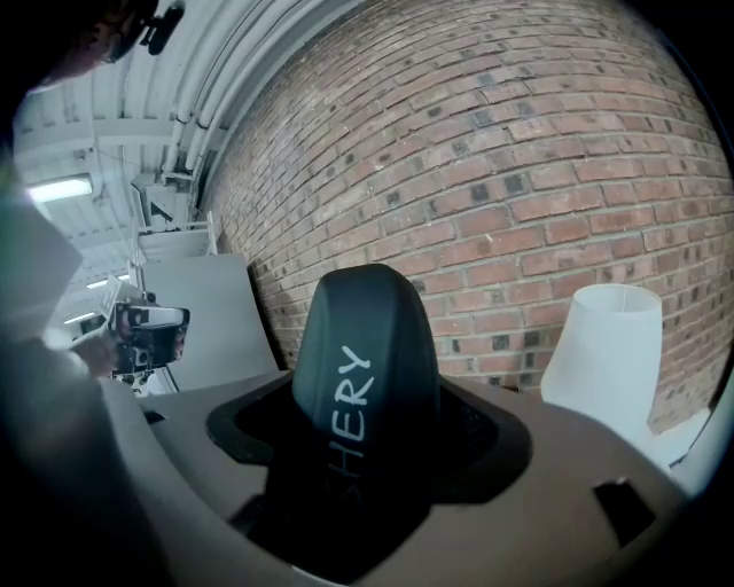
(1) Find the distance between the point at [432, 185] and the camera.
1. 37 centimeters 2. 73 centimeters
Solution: 1.
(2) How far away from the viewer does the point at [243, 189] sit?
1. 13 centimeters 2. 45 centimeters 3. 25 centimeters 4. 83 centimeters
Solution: 4.
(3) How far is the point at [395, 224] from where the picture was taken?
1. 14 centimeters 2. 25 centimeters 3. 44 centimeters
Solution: 3.
